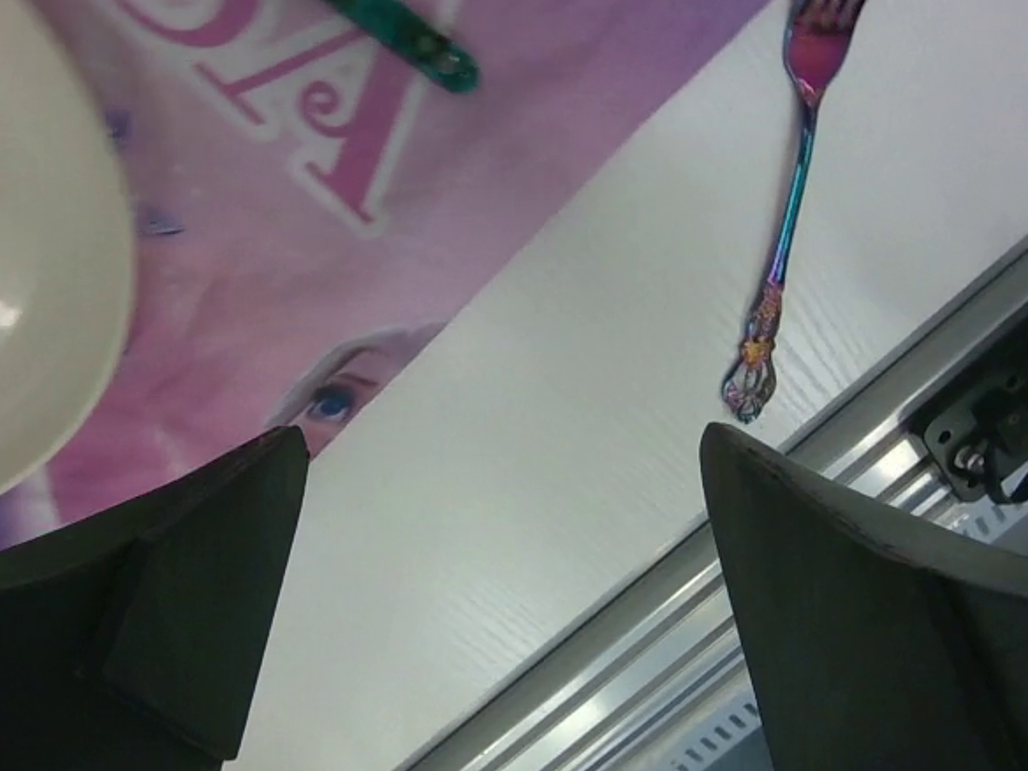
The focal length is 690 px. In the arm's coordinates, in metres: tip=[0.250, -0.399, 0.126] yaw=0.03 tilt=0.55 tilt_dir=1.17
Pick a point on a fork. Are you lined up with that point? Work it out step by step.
Fork: at (822, 27)
Where the gripper would land: (431, 305)
Error right in the picture ≈ 0.144 m
Error up in the picture ≈ 0.091 m
Picture right, in the arm's axes = (cos(yaw), sin(yaw)) = (cos(0.03), sin(0.03)) = (1.000, 0.030)
Picture up, in the arm's axes = (-sin(yaw), cos(yaw)) = (-0.030, 1.000)
Move = error right × picture right + error up × picture up = 0.144 × (1.000, 0.030) + 0.091 × (-0.030, 1.000) = (0.141, 0.095) m
Target = tip + move = (0.250, -0.399) + (0.141, 0.095) = (0.391, -0.304) m
Distance to move = √(0.141² + 0.095²) = 0.170 m
Lined up (within 0.02 m)? 0.170 ≥ 0.02, so no
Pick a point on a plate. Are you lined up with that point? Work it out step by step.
Plate: at (27, 217)
Where the gripper would land: (431, 305)
Error right in the picture ≈ -0.119 m
Error up in the picture ≈ 0.039 m
Picture right, in the arm's axes = (cos(yaw), sin(yaw)) = (cos(0.03), sin(0.03)) = (1.000, 0.030)
Picture up, in the arm's axes = (-sin(yaw), cos(yaw)) = (-0.030, 1.000)
Move = error right × picture right + error up × picture up = -0.119 × (1.000, 0.030) + 0.039 × (-0.030, 1.000) = (-0.120, 0.035) m
Target = tip + move = (0.250, -0.399) + (-0.120, 0.035) = (0.130, -0.364) m
Distance to move = √((-0.120)² + 0.035²) = 0.125 m
Lined up (within 0.02 m)? 0.125 ≥ 0.02, so no
